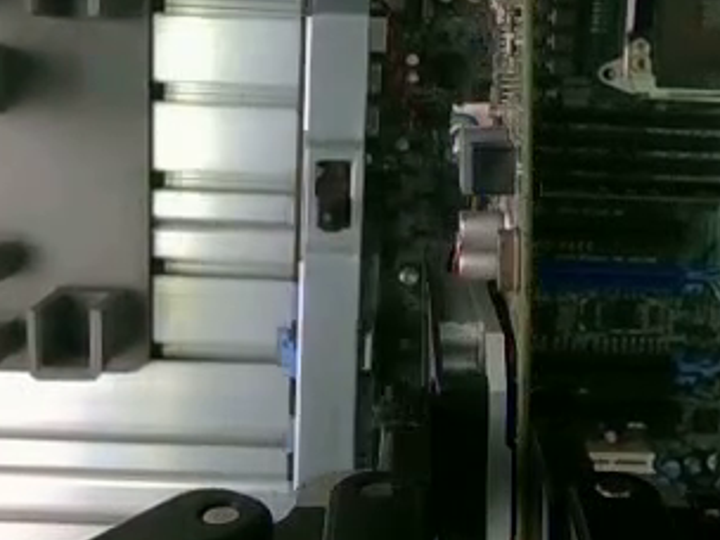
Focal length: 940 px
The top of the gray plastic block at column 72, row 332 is 4.2 cm above the table.
